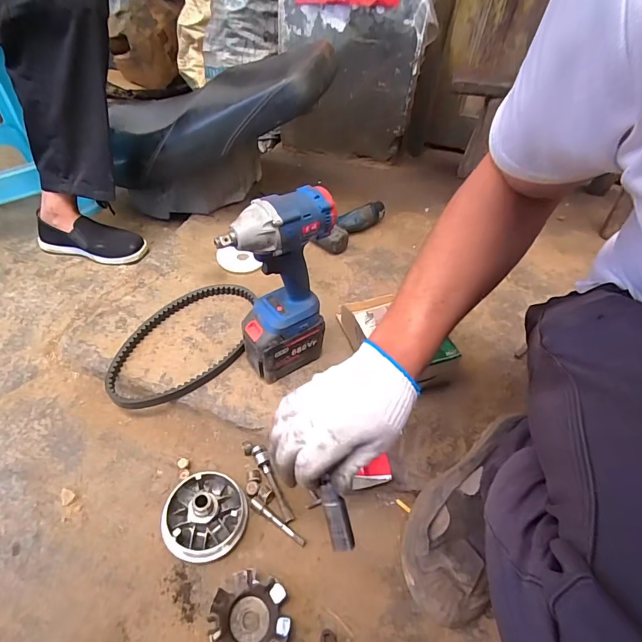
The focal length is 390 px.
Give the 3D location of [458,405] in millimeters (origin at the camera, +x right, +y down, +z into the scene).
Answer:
(200, 126, 616)

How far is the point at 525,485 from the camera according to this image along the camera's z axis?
242 millimetres

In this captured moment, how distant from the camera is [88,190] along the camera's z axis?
0.760 m

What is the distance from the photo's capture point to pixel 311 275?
2.609ft

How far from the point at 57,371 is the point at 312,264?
0.511m

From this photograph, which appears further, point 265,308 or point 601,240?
point 601,240

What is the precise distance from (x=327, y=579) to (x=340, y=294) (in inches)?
17.97

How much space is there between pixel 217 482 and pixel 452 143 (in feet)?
4.174

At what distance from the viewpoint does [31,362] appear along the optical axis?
646mm

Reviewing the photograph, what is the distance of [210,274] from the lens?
781mm

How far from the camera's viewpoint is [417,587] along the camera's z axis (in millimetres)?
448

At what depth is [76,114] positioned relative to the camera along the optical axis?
64.7 cm

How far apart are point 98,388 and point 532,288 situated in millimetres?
823

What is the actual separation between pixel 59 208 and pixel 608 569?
986 mm

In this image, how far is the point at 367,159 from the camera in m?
1.139

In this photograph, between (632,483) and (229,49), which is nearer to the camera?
(632,483)

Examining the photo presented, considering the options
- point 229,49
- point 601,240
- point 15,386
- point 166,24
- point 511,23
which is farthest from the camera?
point 166,24

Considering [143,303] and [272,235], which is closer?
[272,235]

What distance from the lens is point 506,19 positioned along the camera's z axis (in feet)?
3.394

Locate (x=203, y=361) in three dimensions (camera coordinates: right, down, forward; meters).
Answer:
(-0.197, 0.066, 0.636)

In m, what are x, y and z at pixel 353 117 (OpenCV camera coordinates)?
(0.085, -0.566, 1.090)

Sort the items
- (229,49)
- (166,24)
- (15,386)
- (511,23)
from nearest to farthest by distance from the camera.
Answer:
(15,386) → (511,23) → (229,49) → (166,24)

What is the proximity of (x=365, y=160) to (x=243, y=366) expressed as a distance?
0.784m
